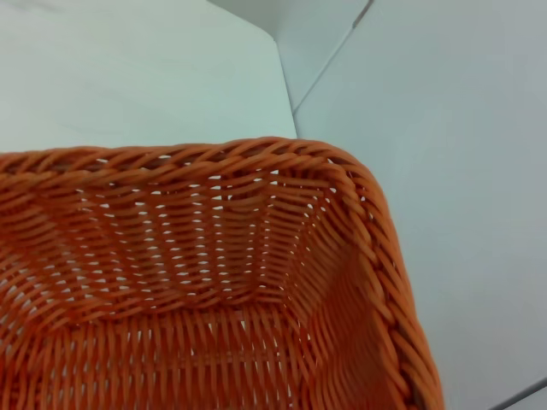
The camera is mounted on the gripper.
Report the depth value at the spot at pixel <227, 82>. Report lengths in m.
About 0.596 m.
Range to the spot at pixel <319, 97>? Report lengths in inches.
About 22.8 in.
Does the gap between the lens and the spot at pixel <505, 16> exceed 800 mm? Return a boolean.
False
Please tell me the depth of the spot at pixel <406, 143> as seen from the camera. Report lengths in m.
About 0.408 m.
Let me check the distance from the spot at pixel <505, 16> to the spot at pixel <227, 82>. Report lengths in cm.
About 32.9 cm.
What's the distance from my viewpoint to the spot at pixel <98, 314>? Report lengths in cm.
About 30.5 cm.
